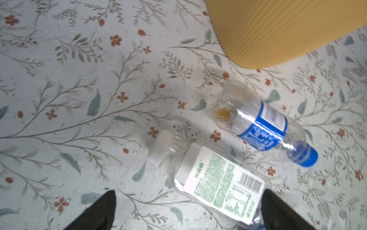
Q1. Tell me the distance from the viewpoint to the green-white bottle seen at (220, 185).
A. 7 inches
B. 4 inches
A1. A. 7 inches

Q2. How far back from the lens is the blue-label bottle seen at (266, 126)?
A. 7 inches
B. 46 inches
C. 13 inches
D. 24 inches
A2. A. 7 inches

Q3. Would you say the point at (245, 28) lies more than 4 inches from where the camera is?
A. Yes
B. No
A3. A. Yes

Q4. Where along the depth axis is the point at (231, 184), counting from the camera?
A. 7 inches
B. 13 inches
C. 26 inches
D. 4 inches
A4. A. 7 inches

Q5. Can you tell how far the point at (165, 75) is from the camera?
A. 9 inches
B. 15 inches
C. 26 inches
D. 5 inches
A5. A. 9 inches

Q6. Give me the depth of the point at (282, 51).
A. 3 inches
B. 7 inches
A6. B. 7 inches

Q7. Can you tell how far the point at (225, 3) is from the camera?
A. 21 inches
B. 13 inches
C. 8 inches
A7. C. 8 inches

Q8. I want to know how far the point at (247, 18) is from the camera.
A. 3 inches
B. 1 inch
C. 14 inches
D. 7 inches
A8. D. 7 inches

